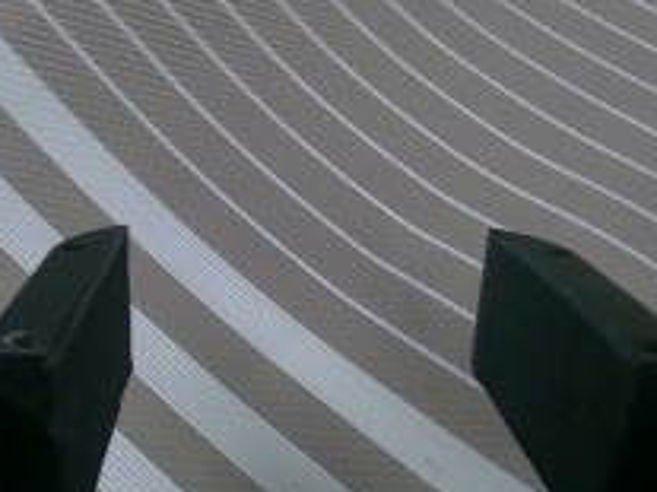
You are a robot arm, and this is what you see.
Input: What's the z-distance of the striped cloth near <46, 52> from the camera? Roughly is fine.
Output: 8 inches.
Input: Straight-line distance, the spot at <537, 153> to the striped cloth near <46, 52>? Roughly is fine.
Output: 6 inches.
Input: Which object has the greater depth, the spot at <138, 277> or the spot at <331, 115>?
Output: The spot at <331, 115>.
